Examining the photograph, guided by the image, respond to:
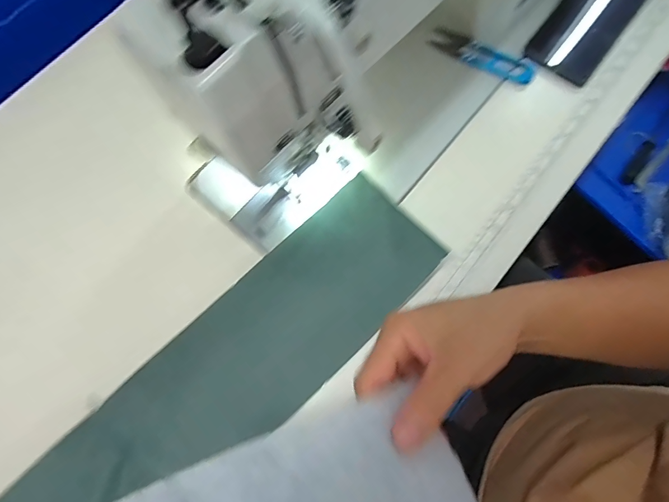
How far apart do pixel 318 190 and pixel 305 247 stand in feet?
0.190

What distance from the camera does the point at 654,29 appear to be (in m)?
0.393

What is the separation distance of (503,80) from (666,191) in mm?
410

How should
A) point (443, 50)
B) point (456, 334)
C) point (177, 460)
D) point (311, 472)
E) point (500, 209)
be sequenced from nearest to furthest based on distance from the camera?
point (311, 472)
point (456, 334)
point (177, 460)
point (500, 209)
point (443, 50)

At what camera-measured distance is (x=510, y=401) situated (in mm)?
560

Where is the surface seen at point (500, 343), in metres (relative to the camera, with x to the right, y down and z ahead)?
(0.109, 0.060, 0.247)

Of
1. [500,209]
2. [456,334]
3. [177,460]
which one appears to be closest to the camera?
[456,334]

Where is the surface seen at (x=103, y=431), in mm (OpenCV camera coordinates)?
(-190, 150, 344)

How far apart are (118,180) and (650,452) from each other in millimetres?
608

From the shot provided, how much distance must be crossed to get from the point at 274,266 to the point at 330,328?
79 mm

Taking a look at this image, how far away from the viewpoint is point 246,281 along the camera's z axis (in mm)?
380

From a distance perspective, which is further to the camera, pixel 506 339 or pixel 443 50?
pixel 443 50

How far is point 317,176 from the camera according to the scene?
15.51 inches

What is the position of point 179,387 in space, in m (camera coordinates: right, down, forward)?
(-0.133, 0.119, 0.355)

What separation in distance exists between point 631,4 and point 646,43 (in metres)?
0.046

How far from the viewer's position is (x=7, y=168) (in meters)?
0.448

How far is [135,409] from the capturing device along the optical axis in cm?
34.6

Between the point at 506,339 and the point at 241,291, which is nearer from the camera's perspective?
the point at 506,339

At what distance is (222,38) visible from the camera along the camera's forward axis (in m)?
0.184

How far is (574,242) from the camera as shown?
96.0 cm

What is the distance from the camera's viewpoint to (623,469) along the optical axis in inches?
11.40

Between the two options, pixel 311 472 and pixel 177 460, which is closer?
pixel 311 472

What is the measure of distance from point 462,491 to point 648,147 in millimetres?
678
